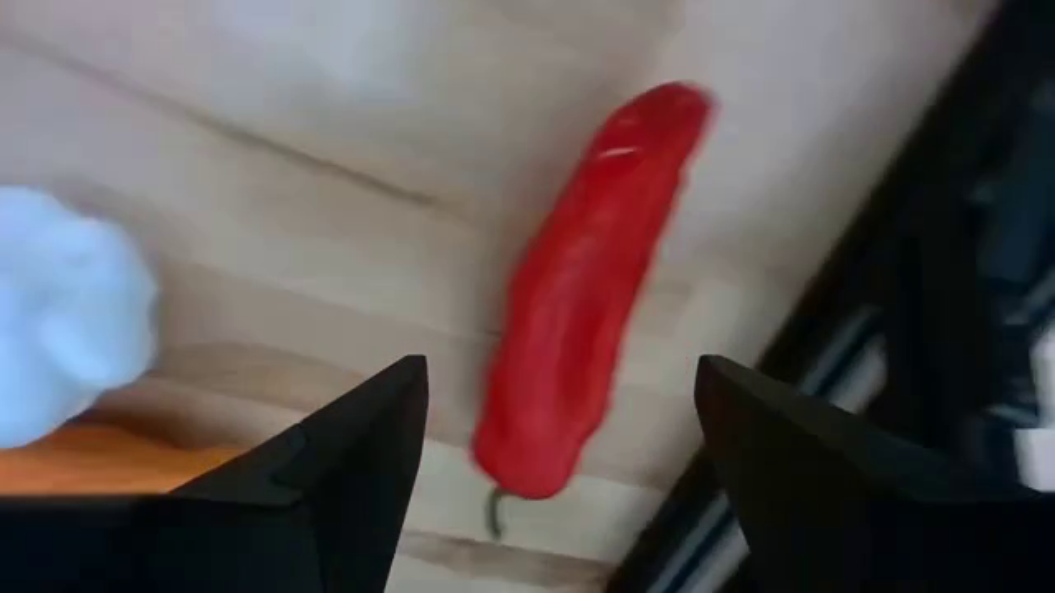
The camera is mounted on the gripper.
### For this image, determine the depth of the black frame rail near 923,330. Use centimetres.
About 14.3 centimetres.

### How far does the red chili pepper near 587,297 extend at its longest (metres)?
About 0.115 metres.

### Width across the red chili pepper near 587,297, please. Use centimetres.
About 3.4 centimetres.

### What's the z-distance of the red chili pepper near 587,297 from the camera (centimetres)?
About 14.0 centimetres.

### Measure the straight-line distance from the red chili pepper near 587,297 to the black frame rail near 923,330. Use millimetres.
About 92 millimetres.

